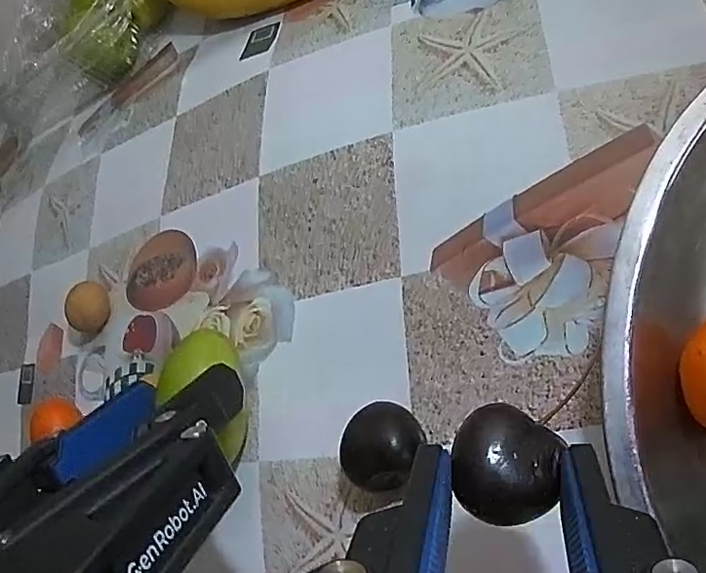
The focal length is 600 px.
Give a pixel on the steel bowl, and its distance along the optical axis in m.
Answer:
(696, 184), 0.148 m

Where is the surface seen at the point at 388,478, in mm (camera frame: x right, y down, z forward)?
(9, 59, 177)

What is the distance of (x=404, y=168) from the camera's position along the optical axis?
0.227 m

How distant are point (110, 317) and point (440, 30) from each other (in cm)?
21.4

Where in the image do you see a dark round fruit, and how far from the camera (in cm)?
(506, 464), 11.3 cm

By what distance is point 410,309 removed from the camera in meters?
0.209

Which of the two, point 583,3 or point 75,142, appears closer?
point 583,3

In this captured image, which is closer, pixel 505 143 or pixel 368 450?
pixel 368 450

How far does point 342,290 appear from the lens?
226 millimetres

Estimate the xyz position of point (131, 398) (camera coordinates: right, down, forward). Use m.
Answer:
(-0.087, 0.041, 0.216)

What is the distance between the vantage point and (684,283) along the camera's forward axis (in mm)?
150

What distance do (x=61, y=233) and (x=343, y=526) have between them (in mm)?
263

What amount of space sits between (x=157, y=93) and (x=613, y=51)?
0.259 metres

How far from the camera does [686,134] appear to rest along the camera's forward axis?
14.6 centimetres

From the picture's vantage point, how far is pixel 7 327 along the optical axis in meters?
0.360

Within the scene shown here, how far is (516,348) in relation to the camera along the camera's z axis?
18.6 cm

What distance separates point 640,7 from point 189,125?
0.749 feet

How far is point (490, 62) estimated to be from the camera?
224mm
